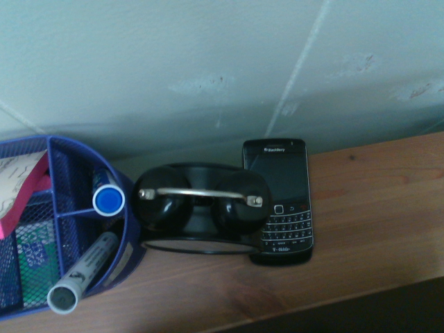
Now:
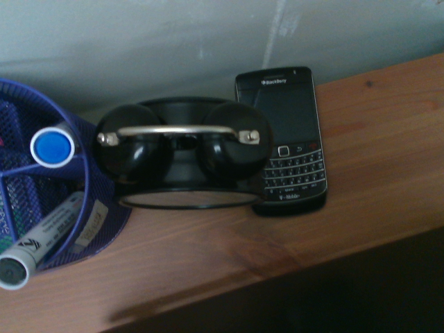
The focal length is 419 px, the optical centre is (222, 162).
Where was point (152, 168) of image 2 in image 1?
[176, 219]
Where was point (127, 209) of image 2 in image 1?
[144, 250]
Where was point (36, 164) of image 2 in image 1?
[88, 210]
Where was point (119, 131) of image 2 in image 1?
[157, 190]
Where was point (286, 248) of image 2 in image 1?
[276, 294]
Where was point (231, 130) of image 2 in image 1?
[241, 196]
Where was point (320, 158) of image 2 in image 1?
[308, 218]
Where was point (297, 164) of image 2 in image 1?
[290, 221]
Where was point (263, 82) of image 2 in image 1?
[265, 149]
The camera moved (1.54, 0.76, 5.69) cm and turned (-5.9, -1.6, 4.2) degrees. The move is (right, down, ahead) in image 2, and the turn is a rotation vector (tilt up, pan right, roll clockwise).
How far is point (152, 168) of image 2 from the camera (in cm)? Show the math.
Match in image 1: (176, 219)
Lens distortion: small
Without the rotation = (176, 219) rotated by (5.9, 1.6, -4.2) degrees = (191, 178)
Shift in x = 191 - 152 = 39 px
Pixels from centre = 191 - 222 = -31 px
Depth = (focal length * move right - pixels from centre * move ahead) / shift = (419 * 1.54 - (-31) * 5.69) / 39 = (645.26 - (-176.39)) / 39 = 821.65 / 39 = 21.1 cm
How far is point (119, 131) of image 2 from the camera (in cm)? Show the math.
Match in image 1: (157, 190)
Lens distortion: small
Without the rotation = (157, 190) rotated by (5.9, 1.6, -4.2) degrees = (170, 151)
Shift in x = 170 - 119 = 51 px
Pixels from centre = 170 - 222 = -52 px
Depth = (focal length * move right - pixels from centre * move ahead) / shift = (419 * 1.54 - (-52) * 5.69) / 51 = (645.26 - (-295.88)) / 51 = 941.14 / 51 = 18.5 cm
